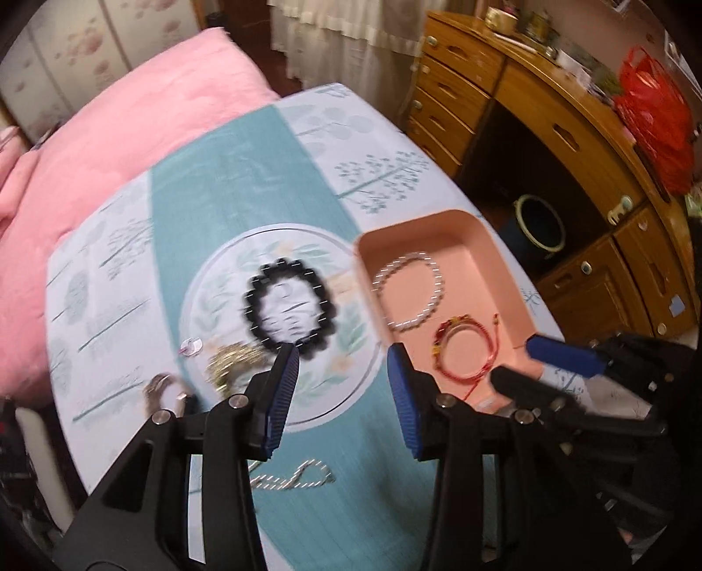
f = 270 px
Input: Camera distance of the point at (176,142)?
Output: ~53.5 cm
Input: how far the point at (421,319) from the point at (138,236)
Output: ~36.6 cm
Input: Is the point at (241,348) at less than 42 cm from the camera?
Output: yes
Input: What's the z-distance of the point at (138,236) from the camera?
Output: ~28.7 cm
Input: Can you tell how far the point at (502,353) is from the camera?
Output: ~22.9 cm
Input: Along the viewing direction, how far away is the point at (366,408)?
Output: ~21.7 cm
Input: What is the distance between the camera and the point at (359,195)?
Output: ~29.9 cm
